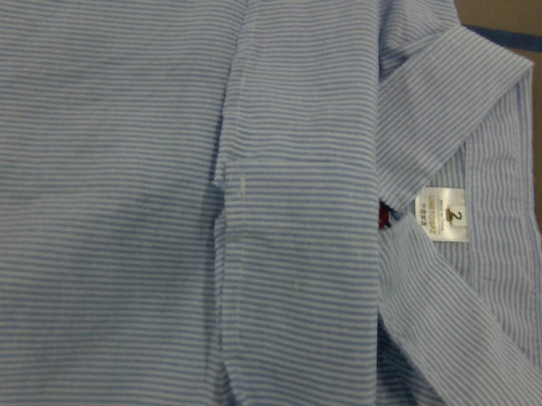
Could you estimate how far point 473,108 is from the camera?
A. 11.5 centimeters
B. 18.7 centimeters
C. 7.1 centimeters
B
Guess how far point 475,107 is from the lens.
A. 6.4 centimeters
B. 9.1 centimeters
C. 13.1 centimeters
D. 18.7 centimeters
D
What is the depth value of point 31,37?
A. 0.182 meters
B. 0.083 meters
A
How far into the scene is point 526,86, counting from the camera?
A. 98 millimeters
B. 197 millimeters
B
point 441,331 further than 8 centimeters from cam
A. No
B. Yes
B
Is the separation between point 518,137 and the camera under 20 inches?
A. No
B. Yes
B
